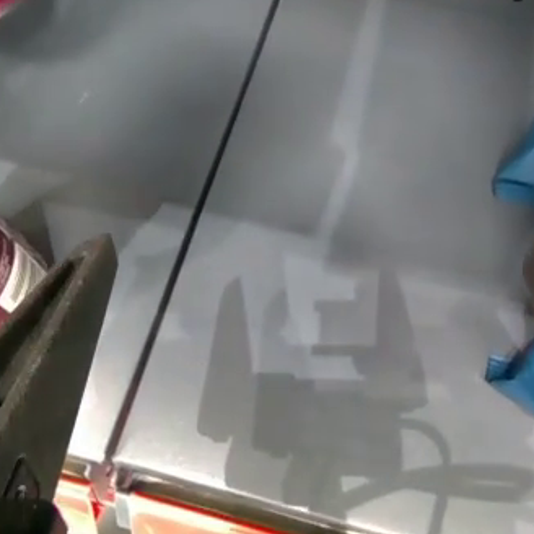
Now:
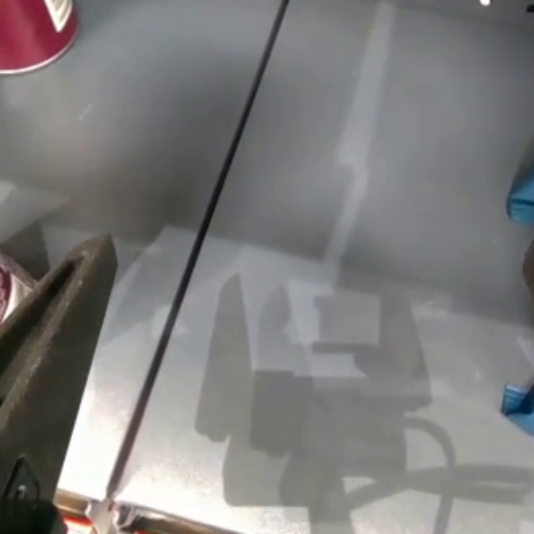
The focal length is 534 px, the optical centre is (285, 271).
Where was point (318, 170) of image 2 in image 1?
[310, 151]
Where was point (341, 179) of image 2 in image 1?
[332, 161]
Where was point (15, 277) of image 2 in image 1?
[18, 245]
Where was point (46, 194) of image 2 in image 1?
[47, 173]
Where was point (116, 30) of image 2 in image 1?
[115, 16]
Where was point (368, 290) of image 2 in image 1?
[358, 265]
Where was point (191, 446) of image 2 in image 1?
[186, 412]
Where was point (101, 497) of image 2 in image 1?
[100, 459]
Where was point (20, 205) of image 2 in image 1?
[22, 184]
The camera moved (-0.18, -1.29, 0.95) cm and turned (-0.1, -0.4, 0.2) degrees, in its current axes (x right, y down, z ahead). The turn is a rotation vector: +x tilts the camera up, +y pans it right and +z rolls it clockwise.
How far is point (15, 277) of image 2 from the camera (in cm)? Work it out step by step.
In image 1: (18, 245)
Lens distortion: small
Corrected for the turn = (18, 245) rotated by (0.1, 0.4, -0.2) degrees = (23, 245)
Parallax in y = 245 - 277 = -32 px
Pixels from centre = 245 - 271 = -26 px
Depth = (focal length * move down - pixels from centre * move ahead) / parallax = (534 * (-1.29) - (-26) * 0.95) / (-32) = (-688.86 - (-24.7)) / (-32) = -664.16 / (-32) = 20.8 cm
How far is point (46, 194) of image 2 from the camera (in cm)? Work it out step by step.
In image 1: (47, 173)
Lens distortion: small
Corrected for the turn = (47, 173) rotated by (0.1, 0.4, -0.2) degrees = (51, 173)
Parallax in y = 173 - 194 = -21 px
Pixels from centre = 173 - 271 = -98 px
Depth = (focal length * move down - pixels from centre * move ahead) / parallax = (534 * (-1.29) - (-98) * 0.95) / (-21) = (-688.86 - (-93.1)) / (-21) = -595.76 / (-21) = 28.4 cm
